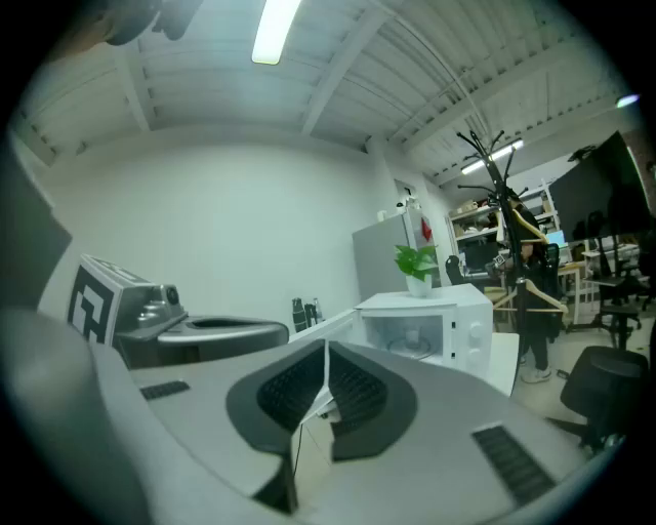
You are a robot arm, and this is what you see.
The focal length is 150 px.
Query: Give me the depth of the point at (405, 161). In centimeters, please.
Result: Roughly 187.1 cm.
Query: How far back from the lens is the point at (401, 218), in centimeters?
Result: Roughly 97.5 cm.
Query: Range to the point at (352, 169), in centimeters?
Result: Roughly 162.7 cm.
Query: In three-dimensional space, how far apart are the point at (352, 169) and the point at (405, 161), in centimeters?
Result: Roughly 95.2 cm.
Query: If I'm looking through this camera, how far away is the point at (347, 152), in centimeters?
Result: Roughly 166.6 cm.
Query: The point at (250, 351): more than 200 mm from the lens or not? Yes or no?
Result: No.
